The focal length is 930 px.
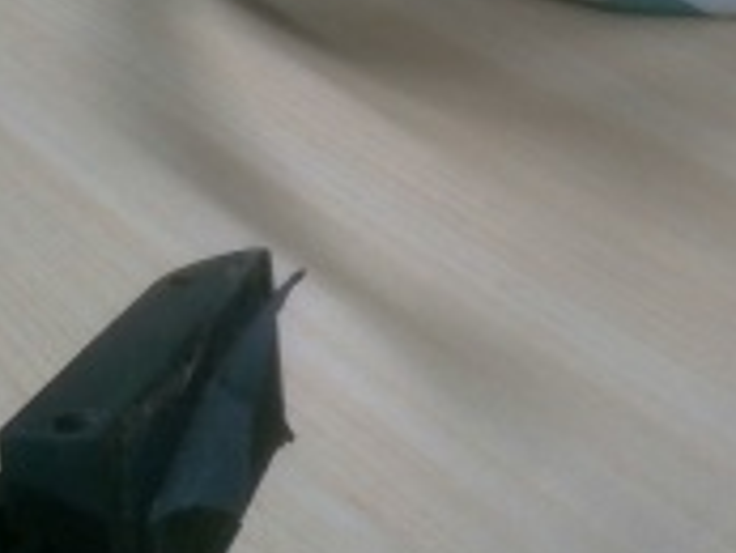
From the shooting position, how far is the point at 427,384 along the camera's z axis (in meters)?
0.16

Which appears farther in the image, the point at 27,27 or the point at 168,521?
the point at 27,27

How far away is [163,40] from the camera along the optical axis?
231 millimetres

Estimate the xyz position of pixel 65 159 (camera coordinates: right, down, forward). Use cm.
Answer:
(-6.4, -2.5, 21.1)

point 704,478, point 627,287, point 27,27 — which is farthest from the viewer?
point 27,27

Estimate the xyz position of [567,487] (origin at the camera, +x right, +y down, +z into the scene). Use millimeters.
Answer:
(32, 33, 144)

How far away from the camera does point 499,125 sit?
0.638ft

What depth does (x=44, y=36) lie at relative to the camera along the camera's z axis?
23.9cm

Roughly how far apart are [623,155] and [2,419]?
125 mm

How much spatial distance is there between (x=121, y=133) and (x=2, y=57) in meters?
0.05

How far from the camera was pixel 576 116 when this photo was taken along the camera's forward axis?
0.630ft

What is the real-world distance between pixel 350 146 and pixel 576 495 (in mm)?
91

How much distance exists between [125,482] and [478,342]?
0.10 m

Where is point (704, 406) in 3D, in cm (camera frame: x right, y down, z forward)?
(5.5, 2.2, 14.7)

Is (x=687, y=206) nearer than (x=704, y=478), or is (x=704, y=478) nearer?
(x=704, y=478)

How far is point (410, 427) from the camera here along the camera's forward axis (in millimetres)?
156

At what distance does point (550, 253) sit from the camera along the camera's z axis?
0.17 m

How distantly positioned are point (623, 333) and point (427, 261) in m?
0.04

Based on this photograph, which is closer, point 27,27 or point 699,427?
point 699,427

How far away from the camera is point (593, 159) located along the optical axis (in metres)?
0.18

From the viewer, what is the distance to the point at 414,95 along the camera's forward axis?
0.670 feet

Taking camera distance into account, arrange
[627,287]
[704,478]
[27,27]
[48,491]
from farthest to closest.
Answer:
[27,27] > [627,287] > [704,478] > [48,491]
